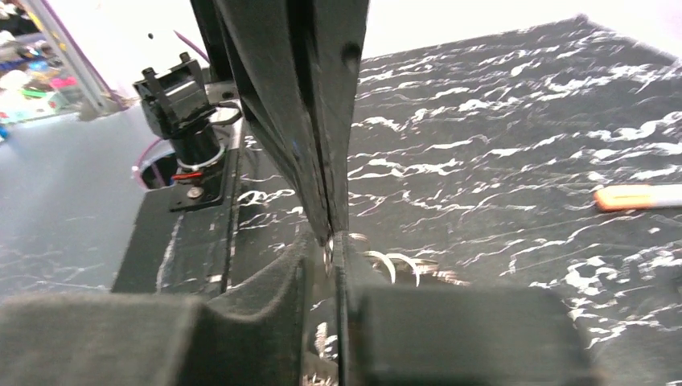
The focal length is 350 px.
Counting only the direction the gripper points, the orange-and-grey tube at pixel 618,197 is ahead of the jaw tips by 134 millimetres.
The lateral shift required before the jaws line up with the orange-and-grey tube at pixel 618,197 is 286 millimetres to the right.
